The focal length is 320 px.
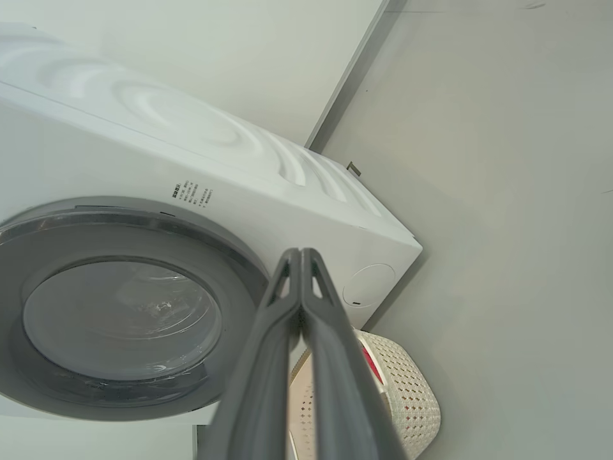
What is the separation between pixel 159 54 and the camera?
702 mm

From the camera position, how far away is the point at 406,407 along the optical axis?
38.8cm

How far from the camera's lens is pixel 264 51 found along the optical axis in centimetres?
77.8

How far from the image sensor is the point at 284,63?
808mm

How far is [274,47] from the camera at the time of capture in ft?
2.568
